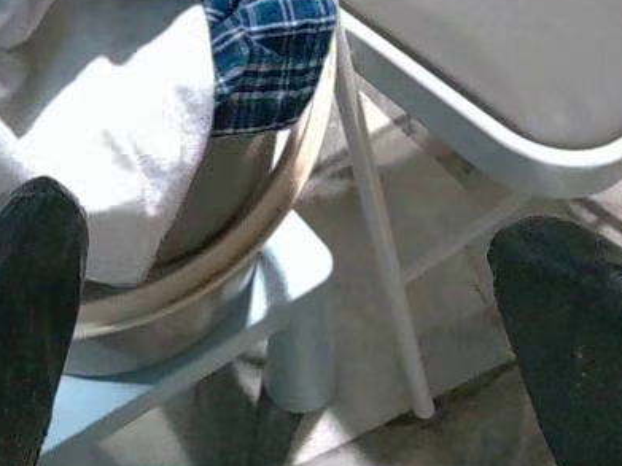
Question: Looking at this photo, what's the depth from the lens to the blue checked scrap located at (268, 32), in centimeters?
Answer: The depth is 24.0 cm.

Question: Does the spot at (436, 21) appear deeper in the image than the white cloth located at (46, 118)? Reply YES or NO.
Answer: YES

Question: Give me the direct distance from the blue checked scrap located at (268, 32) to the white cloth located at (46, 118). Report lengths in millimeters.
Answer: Straight line: 87 mm.

